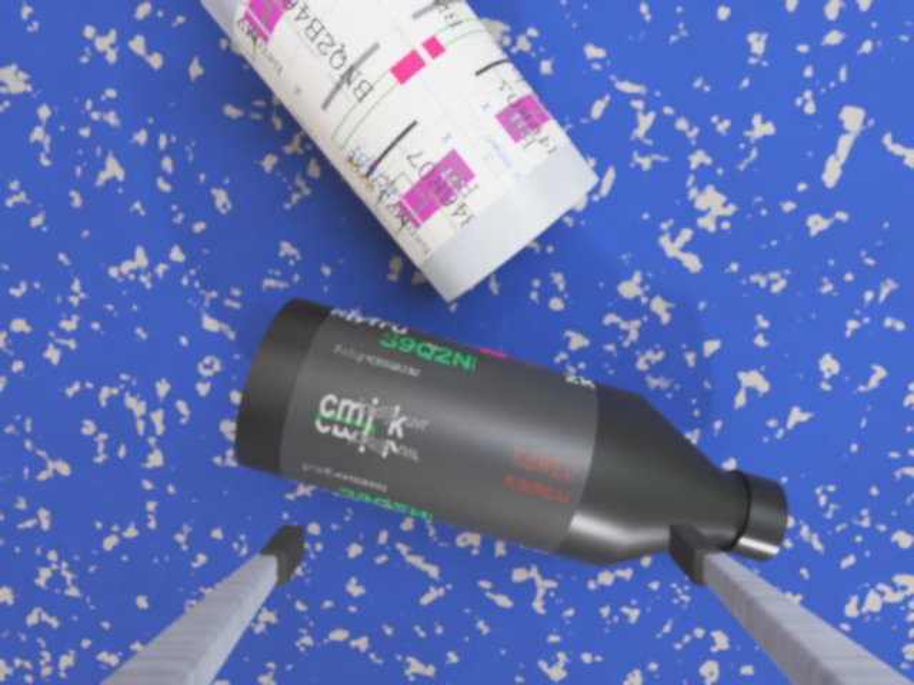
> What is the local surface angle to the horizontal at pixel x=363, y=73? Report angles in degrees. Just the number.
10
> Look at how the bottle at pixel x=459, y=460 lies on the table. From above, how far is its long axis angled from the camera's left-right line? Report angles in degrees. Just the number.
16
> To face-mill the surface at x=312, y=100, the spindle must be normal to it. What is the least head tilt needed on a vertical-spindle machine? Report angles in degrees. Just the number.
45
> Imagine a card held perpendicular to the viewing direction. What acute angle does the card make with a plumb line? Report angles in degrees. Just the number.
78
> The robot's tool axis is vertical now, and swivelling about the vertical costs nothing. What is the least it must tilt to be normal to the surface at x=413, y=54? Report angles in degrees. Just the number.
15
